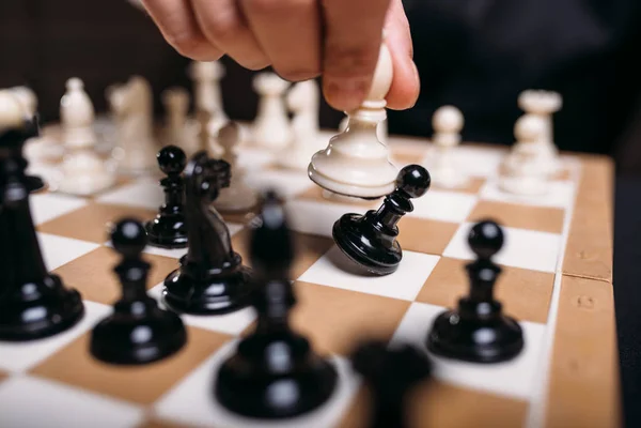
Give me the depth of pixel (382, 74). In metres, please. Just the number.

0.284

Depth-wise, which is further back, pixel (483, 315) or the white chess piece at pixel (360, 146)?

white chess piece at pixel (360, 146)

So is pixel (217, 341) further from the camera than 0.5 metres, would you say? Yes or no?

No

What's the z-distance of pixel (58, 323) from the camera? In metres, please. Just the number.

0.231

Please determine how far apart pixel (217, 341) and the white chess piece at pixel (360, 146) are. In metres, please. Just the number.

0.091

